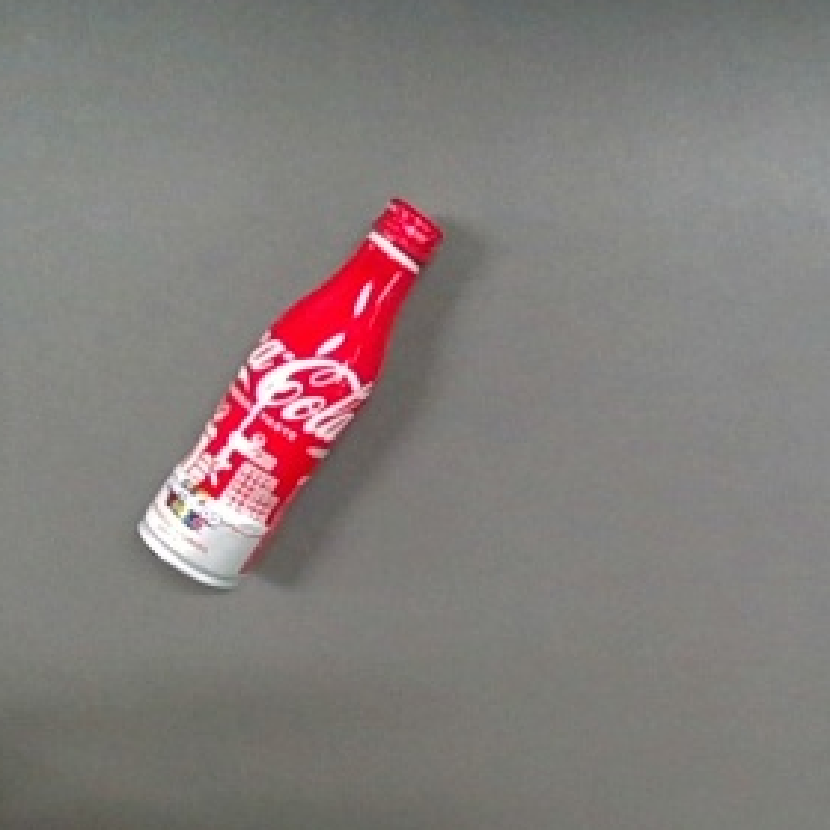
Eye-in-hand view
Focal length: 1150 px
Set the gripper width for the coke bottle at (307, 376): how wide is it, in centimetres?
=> around 5.3 centimetres
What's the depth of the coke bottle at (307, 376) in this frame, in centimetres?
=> around 49.2 centimetres
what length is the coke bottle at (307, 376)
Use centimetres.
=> around 19.2 centimetres
